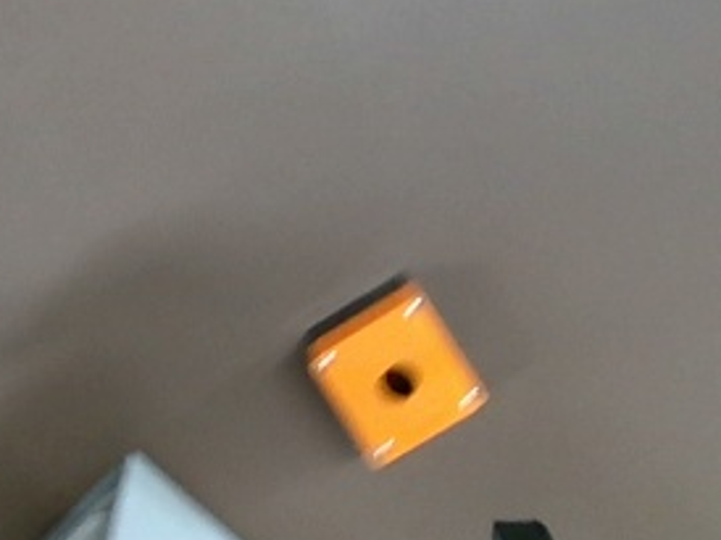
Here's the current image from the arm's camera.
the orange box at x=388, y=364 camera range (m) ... 0.59
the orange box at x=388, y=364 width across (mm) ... 80
